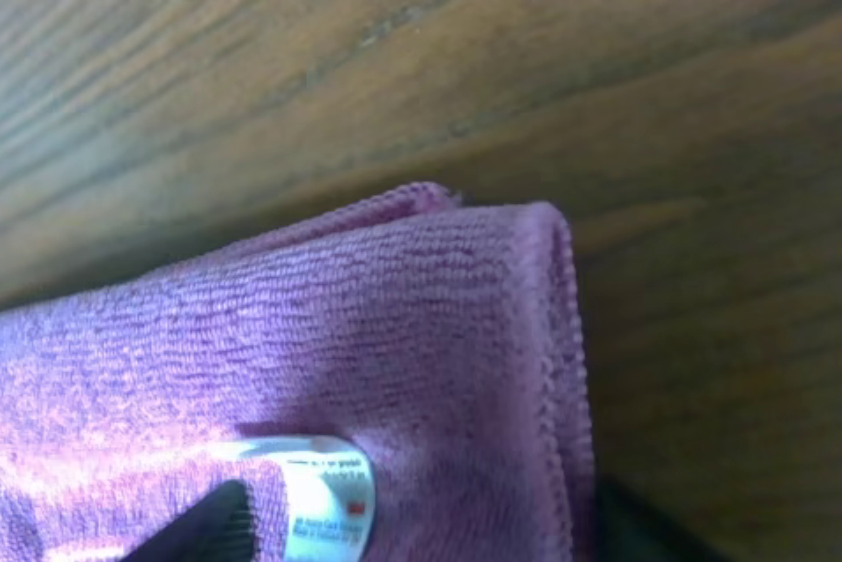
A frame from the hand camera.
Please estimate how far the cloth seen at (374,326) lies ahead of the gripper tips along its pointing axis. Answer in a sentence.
Along the gripper's pointing direction, the cloth seen at (374,326) lies ahead of the fingertips by 0.5 in.
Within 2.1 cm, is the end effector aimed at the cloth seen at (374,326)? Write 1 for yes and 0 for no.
0
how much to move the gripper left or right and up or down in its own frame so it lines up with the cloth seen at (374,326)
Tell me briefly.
Go 0.2 in left and 1.2 in up.
